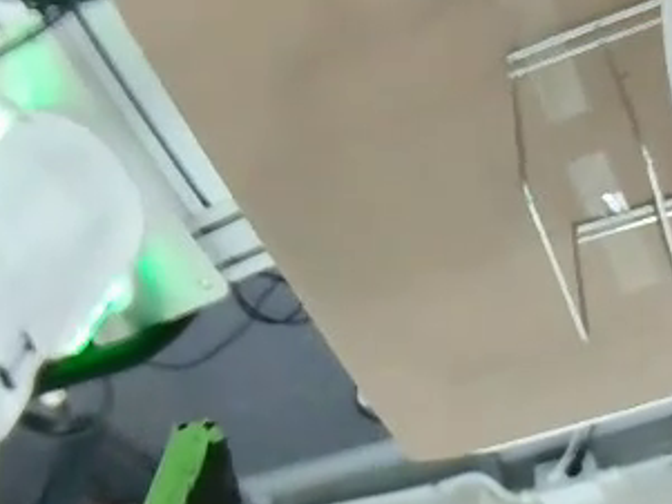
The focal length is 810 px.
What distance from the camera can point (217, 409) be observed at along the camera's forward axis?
1.77 m

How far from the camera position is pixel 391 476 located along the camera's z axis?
1773 mm

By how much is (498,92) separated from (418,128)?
0.04 meters

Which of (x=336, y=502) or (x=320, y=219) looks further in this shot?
(x=336, y=502)

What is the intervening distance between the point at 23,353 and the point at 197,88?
7.28 inches

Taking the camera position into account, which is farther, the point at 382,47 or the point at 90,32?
the point at 90,32

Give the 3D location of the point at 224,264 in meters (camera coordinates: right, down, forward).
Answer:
(-0.079, 0.009, 0.568)

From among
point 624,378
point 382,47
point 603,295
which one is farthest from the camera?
point 624,378

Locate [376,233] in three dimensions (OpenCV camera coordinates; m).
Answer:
(0.018, -0.009, 0.368)

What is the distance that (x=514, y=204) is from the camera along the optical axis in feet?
1.14

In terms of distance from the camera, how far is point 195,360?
1699 millimetres

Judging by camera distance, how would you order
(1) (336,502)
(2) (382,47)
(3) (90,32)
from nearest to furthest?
(2) (382,47) < (3) (90,32) < (1) (336,502)

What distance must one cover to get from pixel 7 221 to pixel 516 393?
0.30 m

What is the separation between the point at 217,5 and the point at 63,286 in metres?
0.23

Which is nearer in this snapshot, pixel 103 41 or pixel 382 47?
pixel 382 47

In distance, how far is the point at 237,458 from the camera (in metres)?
1.85

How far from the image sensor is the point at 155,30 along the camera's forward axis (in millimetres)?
330

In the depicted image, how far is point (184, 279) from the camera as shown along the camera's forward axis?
583mm

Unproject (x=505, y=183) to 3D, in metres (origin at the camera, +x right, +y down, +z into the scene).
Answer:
(0.072, -0.029, 0.343)

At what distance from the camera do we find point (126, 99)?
502 millimetres

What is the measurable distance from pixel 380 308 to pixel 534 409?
0.334 ft

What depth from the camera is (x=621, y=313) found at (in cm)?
37.1

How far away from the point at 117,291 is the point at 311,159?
0.26 meters
